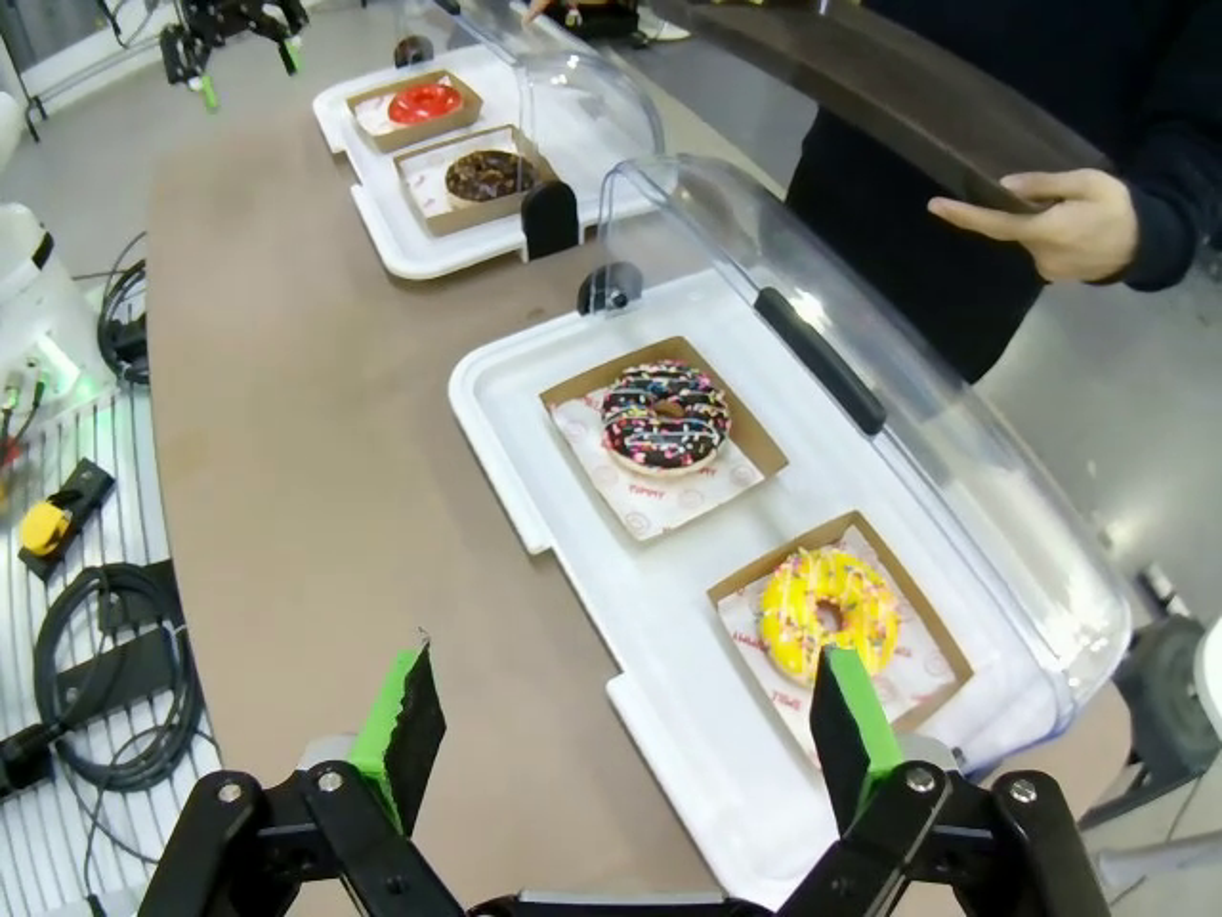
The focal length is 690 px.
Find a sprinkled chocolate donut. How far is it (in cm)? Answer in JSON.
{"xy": [663, 409], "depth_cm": 49.2}
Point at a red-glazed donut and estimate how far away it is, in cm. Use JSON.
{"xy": [417, 104], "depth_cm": 72.3}
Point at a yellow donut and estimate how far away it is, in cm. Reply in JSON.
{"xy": [825, 581], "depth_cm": 42.7}
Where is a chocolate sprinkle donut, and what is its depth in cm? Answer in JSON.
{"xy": [482, 176], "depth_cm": 65.7}
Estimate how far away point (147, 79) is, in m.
2.655
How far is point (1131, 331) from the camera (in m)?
1.959
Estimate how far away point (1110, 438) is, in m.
1.699
